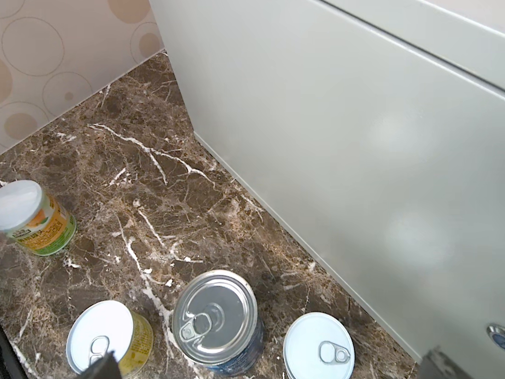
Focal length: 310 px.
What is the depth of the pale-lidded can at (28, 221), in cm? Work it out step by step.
True span ≈ 7.5 cm
Opposite edges: (17, 242), (45, 192)
Span in pixels = sqrt((45 - 17)^2 + (242 - 192)^2) = 57 px
Depth = focal length * true span / span in pixels = 310 * 7.5 / 57 = 40.8 cm
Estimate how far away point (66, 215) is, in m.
0.477
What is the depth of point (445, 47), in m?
0.144
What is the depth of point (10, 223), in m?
0.410
